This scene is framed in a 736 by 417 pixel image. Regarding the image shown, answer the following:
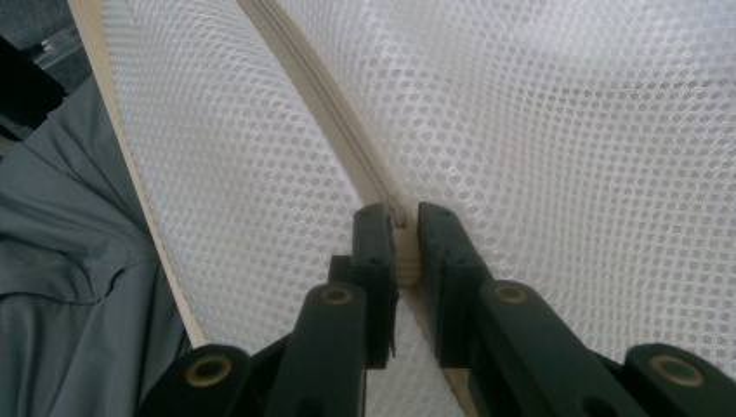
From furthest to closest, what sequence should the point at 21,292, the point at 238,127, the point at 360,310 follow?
the point at 21,292
the point at 238,127
the point at 360,310

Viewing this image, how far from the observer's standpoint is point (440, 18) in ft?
0.543

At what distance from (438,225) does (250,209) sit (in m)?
0.058

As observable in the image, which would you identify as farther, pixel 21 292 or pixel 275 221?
pixel 21 292

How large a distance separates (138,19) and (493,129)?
0.495 ft

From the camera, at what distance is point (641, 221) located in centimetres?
13.9

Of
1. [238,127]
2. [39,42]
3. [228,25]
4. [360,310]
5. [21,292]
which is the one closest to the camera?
[360,310]

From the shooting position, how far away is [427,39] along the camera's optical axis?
15.2 cm

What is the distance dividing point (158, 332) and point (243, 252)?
161 millimetres

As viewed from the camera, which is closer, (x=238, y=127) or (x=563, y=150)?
(x=238, y=127)

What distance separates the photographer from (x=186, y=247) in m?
0.136

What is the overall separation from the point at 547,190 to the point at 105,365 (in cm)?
25.8

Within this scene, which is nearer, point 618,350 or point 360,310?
point 360,310

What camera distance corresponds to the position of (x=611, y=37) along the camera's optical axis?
15.8cm

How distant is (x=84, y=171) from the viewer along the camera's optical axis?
0.264m

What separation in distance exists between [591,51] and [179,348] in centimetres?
27.5

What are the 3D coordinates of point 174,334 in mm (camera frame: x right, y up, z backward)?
(-121, -79, -236)

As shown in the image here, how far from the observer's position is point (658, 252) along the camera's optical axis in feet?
0.436

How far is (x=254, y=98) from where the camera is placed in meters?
0.124

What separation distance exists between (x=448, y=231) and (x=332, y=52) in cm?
9.8

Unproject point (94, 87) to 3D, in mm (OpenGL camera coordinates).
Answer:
(-210, 93, -288)

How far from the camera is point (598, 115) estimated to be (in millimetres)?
155

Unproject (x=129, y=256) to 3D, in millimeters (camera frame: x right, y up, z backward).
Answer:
(-151, -30, -238)
